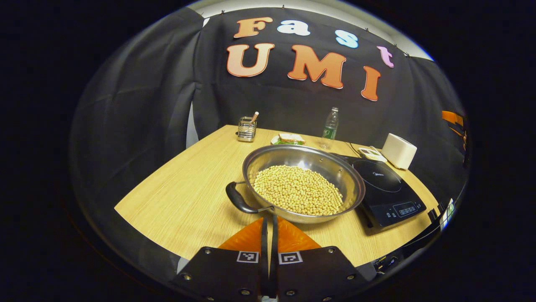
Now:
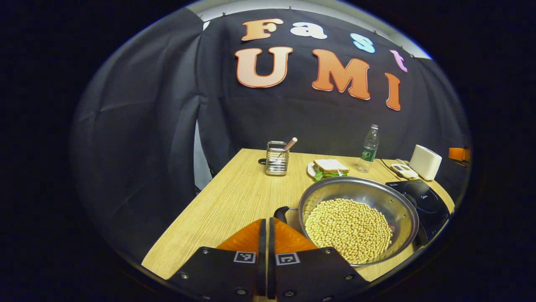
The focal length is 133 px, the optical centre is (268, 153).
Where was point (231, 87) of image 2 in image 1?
[222, 76]
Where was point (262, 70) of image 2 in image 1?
[247, 63]
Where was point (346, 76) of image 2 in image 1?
[320, 68]
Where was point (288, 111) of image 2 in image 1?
[266, 96]
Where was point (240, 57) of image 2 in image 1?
[230, 52]
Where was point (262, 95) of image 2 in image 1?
[246, 83]
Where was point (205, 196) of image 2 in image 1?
[190, 150]
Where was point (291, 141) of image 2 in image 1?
[254, 115]
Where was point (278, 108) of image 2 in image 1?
[258, 93]
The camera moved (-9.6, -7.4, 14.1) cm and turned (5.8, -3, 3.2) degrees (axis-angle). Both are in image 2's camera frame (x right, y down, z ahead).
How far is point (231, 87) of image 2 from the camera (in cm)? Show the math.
Same point in image 1: (222, 76)
Lens distortion: too large to triangulate
Depth by eye ≈ 66.4 cm
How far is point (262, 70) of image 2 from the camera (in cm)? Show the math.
Same point in image 1: (247, 63)
Lens distortion: too large to triangulate
Depth by eye ≈ 59.5 cm
